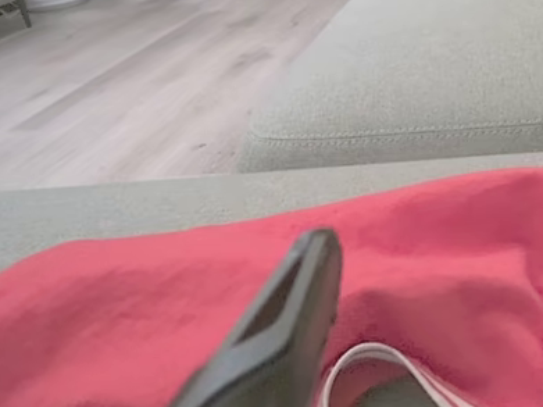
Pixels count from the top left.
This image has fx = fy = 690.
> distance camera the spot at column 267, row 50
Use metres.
Looks like 2.215 metres.
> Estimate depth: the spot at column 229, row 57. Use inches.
Approximately 86.2 inches.
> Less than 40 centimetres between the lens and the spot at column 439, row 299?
yes
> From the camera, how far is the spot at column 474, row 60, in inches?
Around 25.0 inches.
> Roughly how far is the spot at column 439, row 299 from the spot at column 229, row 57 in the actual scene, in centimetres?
approx 203.1 centimetres
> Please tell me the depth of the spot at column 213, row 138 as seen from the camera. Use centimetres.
Estimated at 160.9 centimetres.
